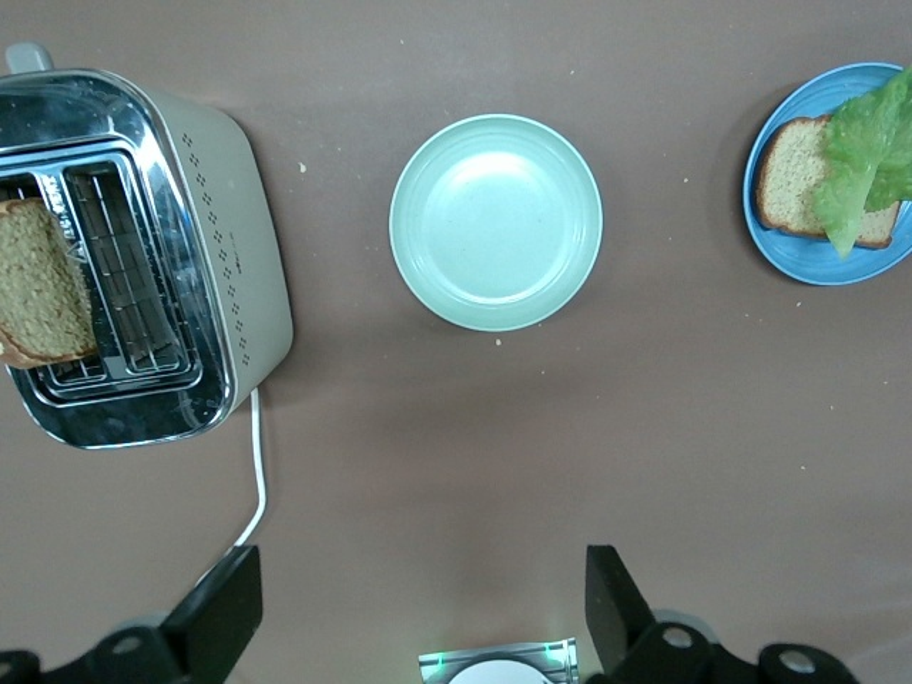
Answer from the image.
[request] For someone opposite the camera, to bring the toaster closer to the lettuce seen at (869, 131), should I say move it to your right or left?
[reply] left
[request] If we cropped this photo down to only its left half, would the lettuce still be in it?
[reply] no
